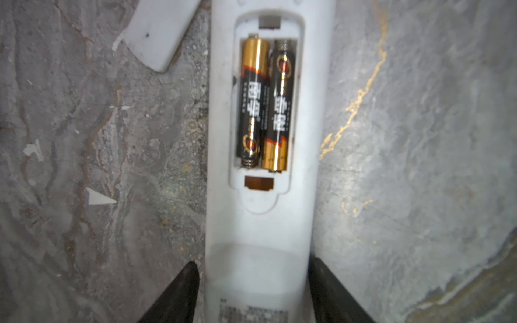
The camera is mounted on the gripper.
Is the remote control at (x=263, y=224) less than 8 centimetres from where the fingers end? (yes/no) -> Yes
